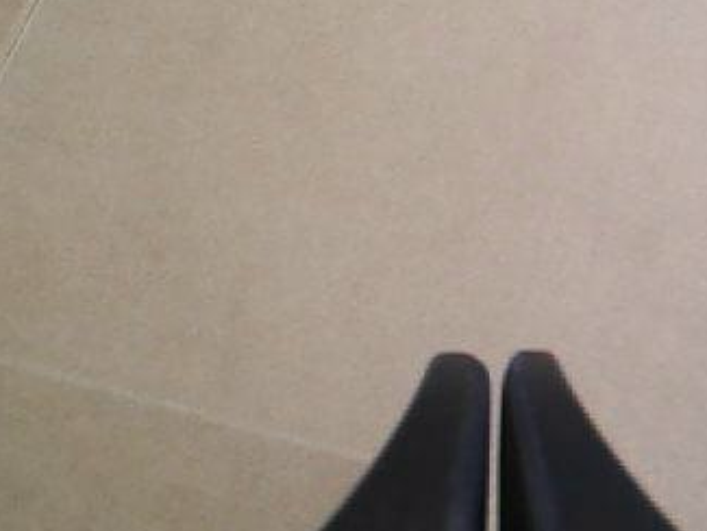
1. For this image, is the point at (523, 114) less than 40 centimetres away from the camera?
Yes
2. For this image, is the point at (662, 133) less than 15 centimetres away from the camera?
No
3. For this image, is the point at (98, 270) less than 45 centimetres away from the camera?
Yes
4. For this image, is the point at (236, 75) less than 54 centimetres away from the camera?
Yes
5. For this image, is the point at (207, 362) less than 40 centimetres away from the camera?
Yes
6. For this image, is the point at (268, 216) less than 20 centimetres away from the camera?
No
